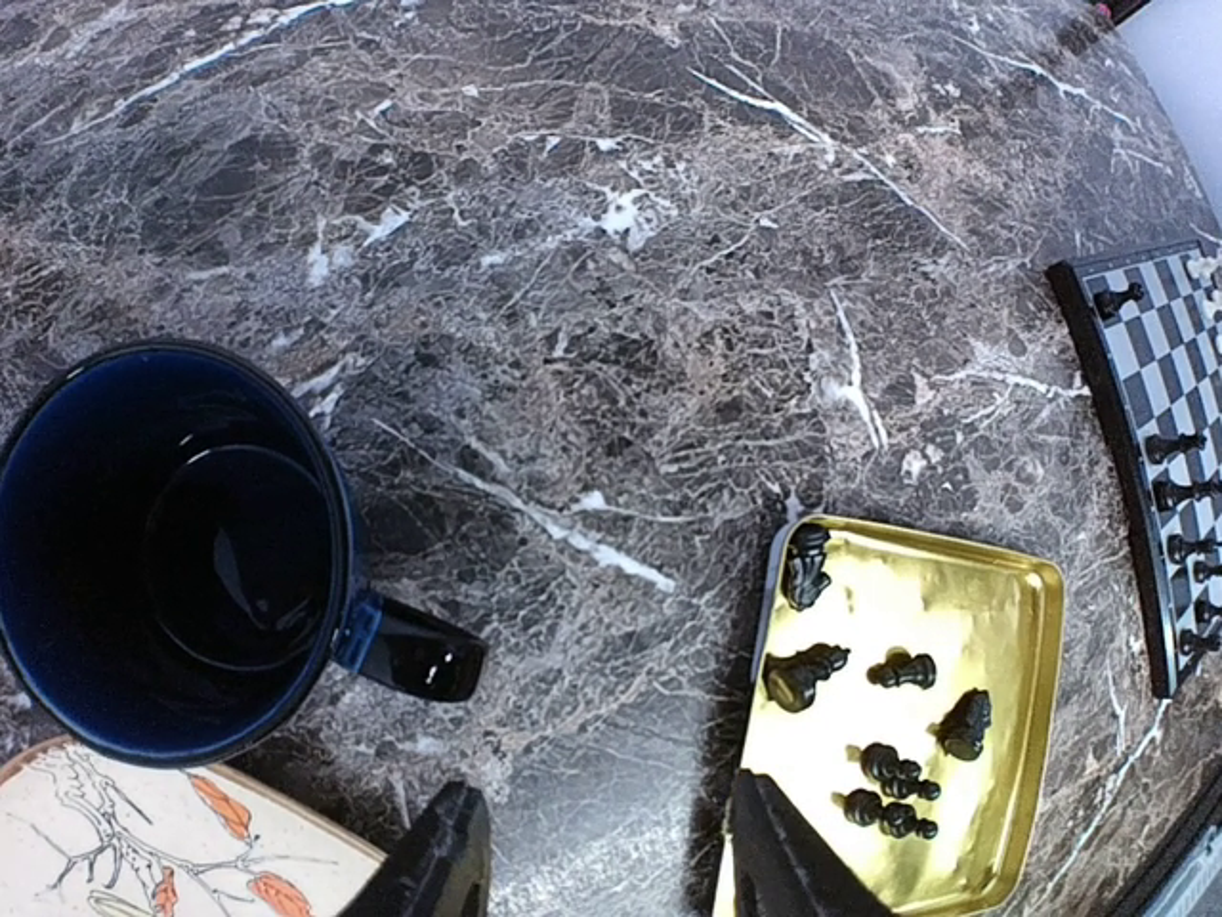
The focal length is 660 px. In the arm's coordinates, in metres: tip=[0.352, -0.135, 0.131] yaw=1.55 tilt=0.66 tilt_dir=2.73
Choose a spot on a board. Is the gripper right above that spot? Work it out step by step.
Board: pixel (1148, 358)
Going straight down, the gripper lands at: (506, 693)
Gap right in the image ≈ 0.393 m
Gap up in the image ≈ 0.152 m
Image right, in the arm's axes = (cos(yaw), sin(yaw)) = (cos(1.55), sin(1.55)) = (0.021, 1.000)
Image up, in the arm's axes = (-sin(yaw), cos(yaw)) = (-1.000, 0.021)
Move = gap right * image right + gap up * image up = 0.393 * (0.021, 1.000) + 0.152 * (-1.000, 0.021) = (-0.144, 0.396) m
Goal = tip + move = (0.352, -0.135) + (-0.144, 0.396) = (0.208, 0.261) m
Distance to move = sqrt((-0.144)^2 + 0.396^2) = 0.421 m
Lined up (within 0.02 m)? 0.421 >= 0.02, so no
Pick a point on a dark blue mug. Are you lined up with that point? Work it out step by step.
Dark blue mug: pixel (184, 587)
Going straight down, the gripper lands at: (506, 693)
Gap right in the image ≈ -0.107 m
Gap up in the image ≈ 0.032 m
Image right, in the arm's axes = (cos(yaw), sin(yaw)) = (cos(1.55), sin(1.55)) = (0.021, 1.000)
Image up, in the arm's axes = (-sin(yaw), cos(yaw)) = (-1.000, 0.021)
Move = gap right * image right + gap up * image up = -0.107 * (0.021, 1.000) + 0.032 * (-1.000, 0.021) = (-0.034, -0.106) m
Goal = tip + move = (0.352, -0.135) + (-0.034, -0.106) = (0.318, -0.241) m
Distance to move = sqrt((-0.034)^2 + (-0.106)^2) = 0.111 m
Lined up (within 0.02 m)? 0.111 >= 0.02, so no
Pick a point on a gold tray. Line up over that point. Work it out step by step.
Gold tray: pixel (978, 606)
Going straight down, the gripper lands at: (506, 693)
Gap right in the image ≈ 0.211 m
Gap up in the image ≈ 0.016 m
Image right, in the arm's axes = (cos(yaw), sin(yaw)) = (cos(1.55), sin(1.55)) = (0.021, 1.000)
Image up, in the arm's axes = (-sin(yaw), cos(yaw)) = (-1.000, 0.021)
Move = gap right * image right + gap up * image up = 0.211 * (0.021, 1.000) + 0.016 * (-1.000, 0.021) = (-0.012, 0.211) m
Goal = tip + move = (0.352, -0.135) + (-0.012, 0.211) = (0.340, 0.076) m
Distance to move = sqrt((-0.012)^2 + 0.211^2) = 0.211 m
Lined up to begin with (within 0.02 m)? 0.211 >= 0.02, so no
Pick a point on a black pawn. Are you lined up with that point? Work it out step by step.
Black pawn: pixel (1110, 300)
Going straight down, the gripper lands at: (506, 693)
Gap right in the image ≈ 0.341 m
Gap up in the image ≈ 0.179 m
Image right, in the arm's axes = (cos(yaw), sin(yaw)) = (cos(1.55), sin(1.55)) = (0.021, 1.000)
Image up, in the arm's axes = (-sin(yaw), cos(yaw)) = (-1.000, 0.021)
Move = gap right * image right + gap up * image up = 0.341 * (0.021, 1.000) + 0.179 * (-1.000, 0.021) = (-0.172, 0.345) m
Goal = tip + move = (0.352, -0.135) + (-0.172, 0.345) = (0.180, 0.210) m
Distance to move = sqrt((-0.172)^2 + 0.345^2) = 0.385 m
Lined up (within 0.02 m)? 0.385 >= 0.02, so no
